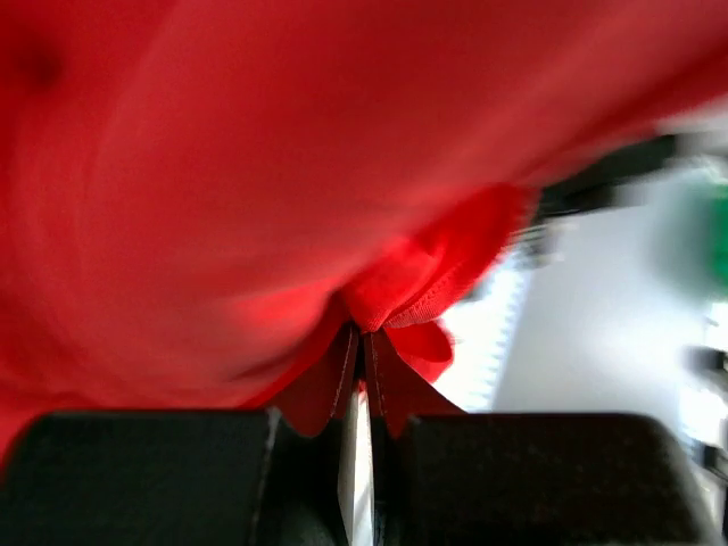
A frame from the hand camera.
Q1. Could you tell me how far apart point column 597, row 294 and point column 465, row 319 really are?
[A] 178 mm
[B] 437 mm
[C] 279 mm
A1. A

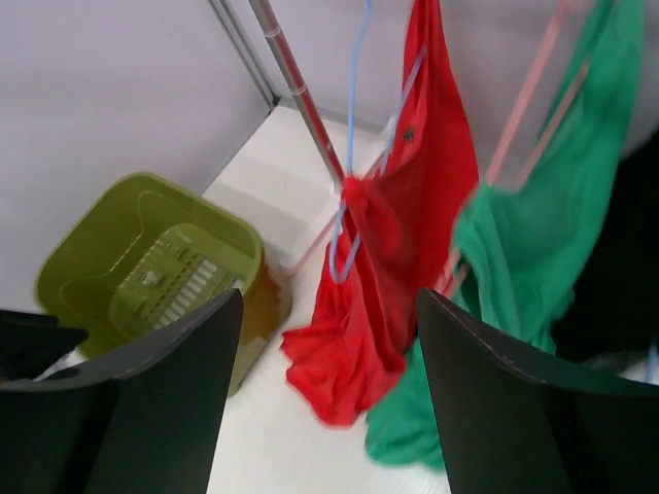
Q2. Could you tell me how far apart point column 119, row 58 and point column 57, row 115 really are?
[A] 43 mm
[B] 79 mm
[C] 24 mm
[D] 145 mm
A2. D

